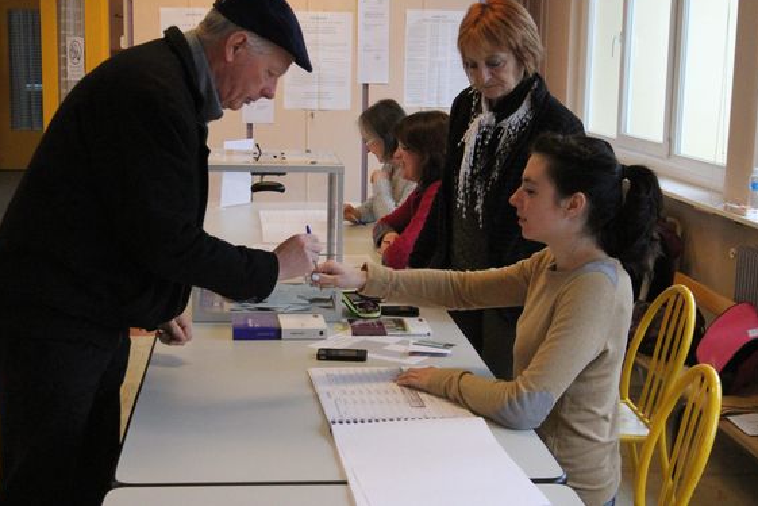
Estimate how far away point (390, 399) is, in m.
1.913
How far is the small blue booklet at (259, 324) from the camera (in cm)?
234.0
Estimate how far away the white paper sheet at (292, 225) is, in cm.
357.2
